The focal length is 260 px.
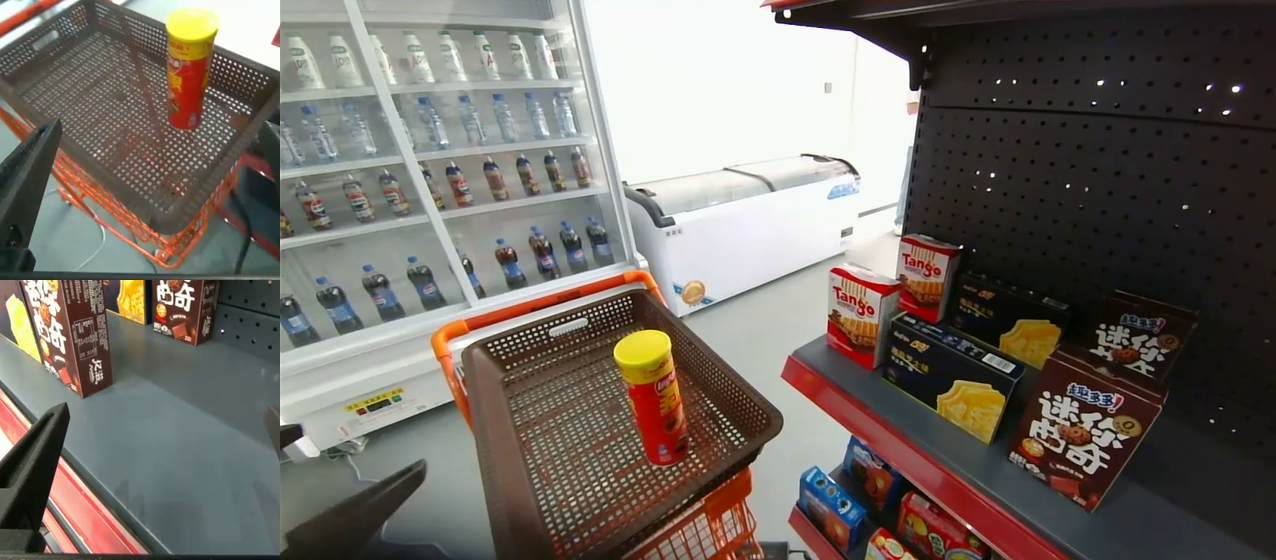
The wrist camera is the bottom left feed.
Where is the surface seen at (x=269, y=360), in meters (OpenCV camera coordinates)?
(0.190, -0.088, 0.364)

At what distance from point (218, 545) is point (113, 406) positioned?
179 millimetres

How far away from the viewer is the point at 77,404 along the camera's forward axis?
0.982 feet

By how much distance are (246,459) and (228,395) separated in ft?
0.330

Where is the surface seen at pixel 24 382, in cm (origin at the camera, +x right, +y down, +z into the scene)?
(-15.1, -5.0, 34.0)

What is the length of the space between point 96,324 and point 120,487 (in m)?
0.171

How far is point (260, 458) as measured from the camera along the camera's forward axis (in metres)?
0.227

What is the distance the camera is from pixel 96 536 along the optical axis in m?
0.200

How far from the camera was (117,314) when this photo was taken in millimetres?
526

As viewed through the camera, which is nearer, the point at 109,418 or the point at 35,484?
the point at 35,484

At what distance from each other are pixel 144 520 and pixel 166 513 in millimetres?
17

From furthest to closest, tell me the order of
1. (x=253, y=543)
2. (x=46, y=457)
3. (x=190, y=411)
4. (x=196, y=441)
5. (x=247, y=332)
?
(x=247, y=332)
(x=190, y=411)
(x=196, y=441)
(x=253, y=543)
(x=46, y=457)

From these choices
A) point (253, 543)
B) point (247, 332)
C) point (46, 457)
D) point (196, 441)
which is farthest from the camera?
point (247, 332)

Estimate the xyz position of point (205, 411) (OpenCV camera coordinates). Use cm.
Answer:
(7.4, -1.0, 28.2)

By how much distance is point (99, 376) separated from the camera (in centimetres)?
30.8

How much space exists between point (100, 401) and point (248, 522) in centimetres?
19.9

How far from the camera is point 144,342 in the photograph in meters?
0.420

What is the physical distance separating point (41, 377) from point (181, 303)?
23.2 cm

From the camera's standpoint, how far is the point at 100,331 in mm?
278

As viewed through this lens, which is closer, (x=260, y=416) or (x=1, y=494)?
(x=1, y=494)

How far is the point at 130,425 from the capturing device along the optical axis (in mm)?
267

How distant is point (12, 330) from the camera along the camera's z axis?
0.396m

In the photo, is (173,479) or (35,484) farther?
(173,479)
